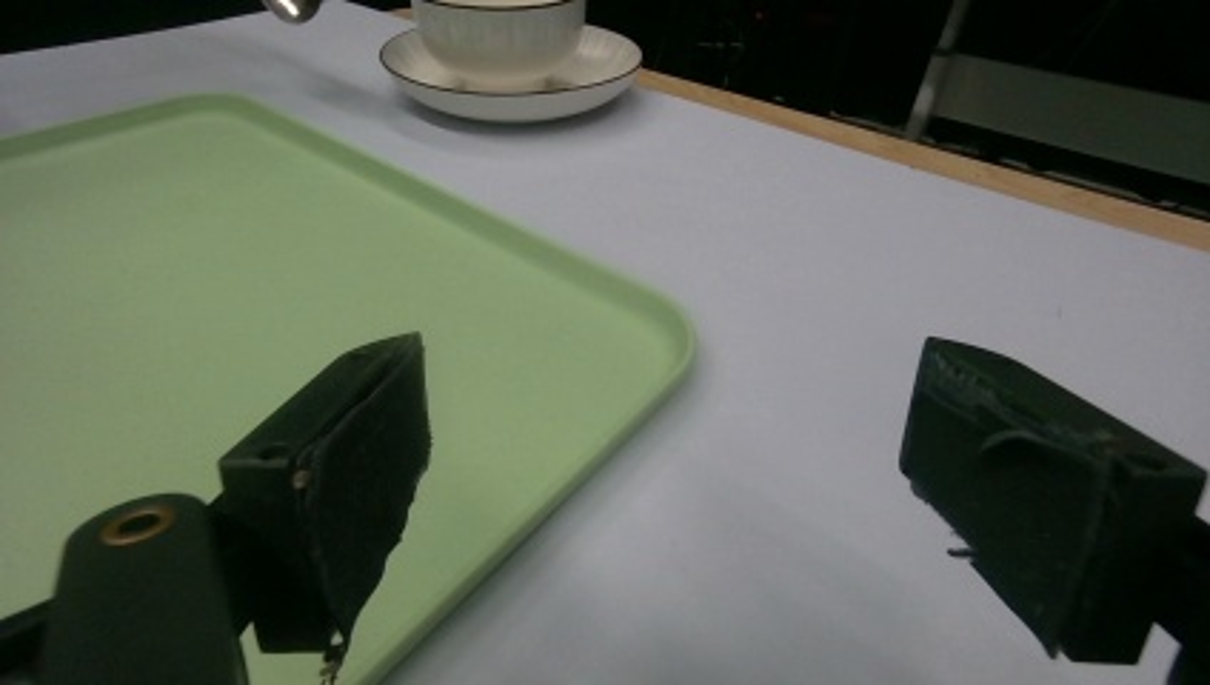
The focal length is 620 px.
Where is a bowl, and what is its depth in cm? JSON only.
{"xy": [500, 41], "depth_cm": 37.1}
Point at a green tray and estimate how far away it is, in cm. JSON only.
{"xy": [224, 249], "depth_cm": 28.1}
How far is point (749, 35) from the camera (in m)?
1.854
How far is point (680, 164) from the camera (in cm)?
37.2
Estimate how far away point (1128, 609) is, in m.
0.065
